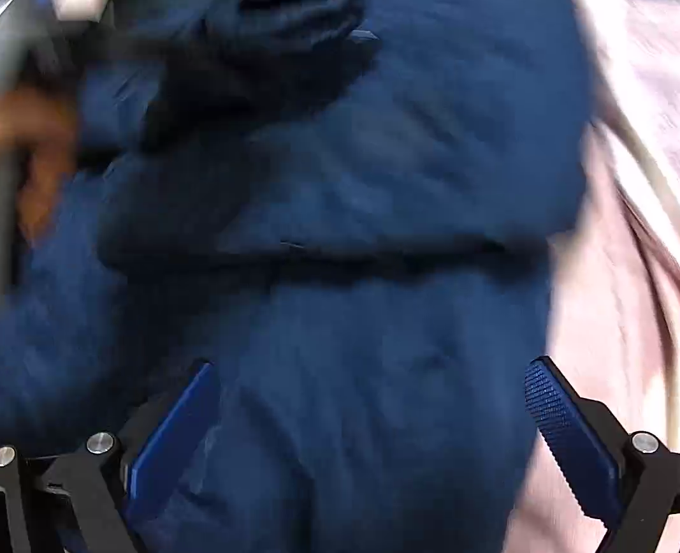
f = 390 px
farthest of the point at column 37, row 376 and the point at column 593, row 160 ... point at column 37, row 376
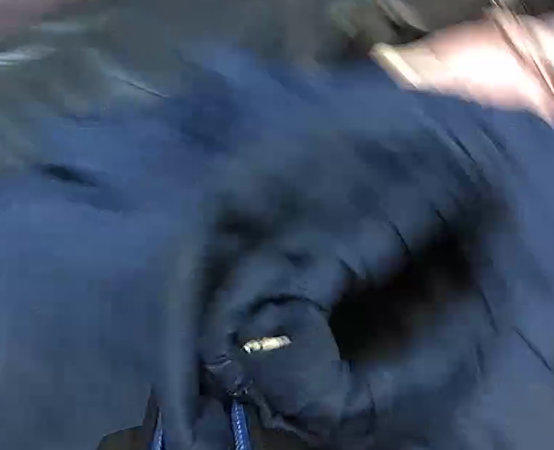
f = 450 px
farthest of the point at column 210, row 365 and the point at column 34, row 106 ... point at column 34, row 106
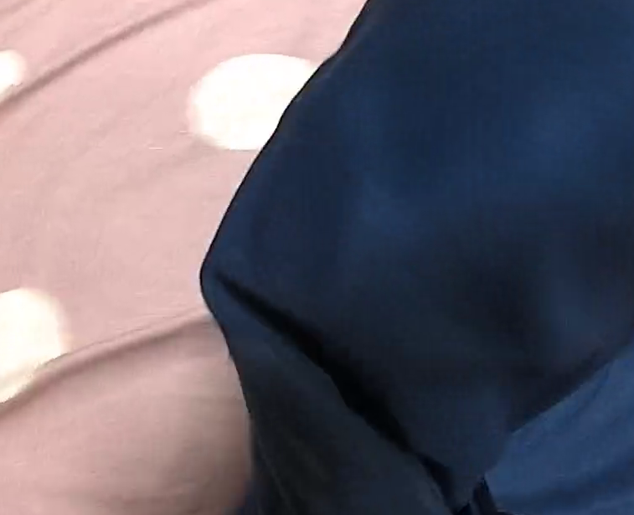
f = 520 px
farthest of the point at column 28, row 16 and the point at column 121, row 416 ... point at column 28, row 16
